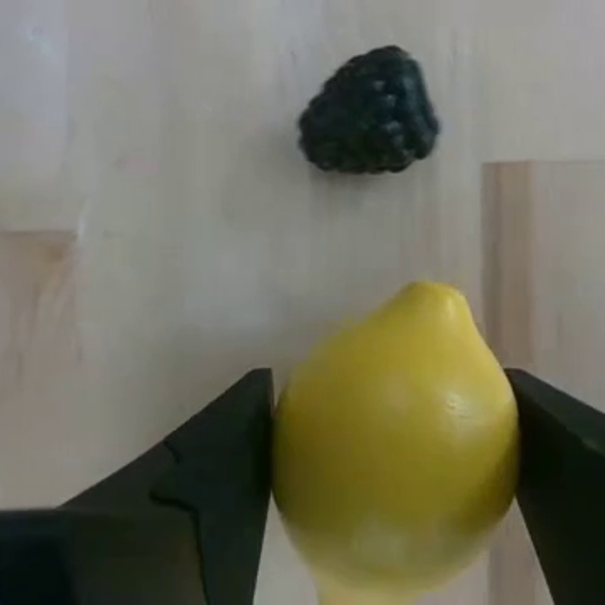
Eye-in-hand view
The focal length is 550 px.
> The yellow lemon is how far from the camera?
Around 8 centimeters
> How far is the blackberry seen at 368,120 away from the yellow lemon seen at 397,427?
Around 6 centimeters
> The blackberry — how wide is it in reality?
Around 3 centimeters
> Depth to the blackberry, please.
Around 10 centimeters
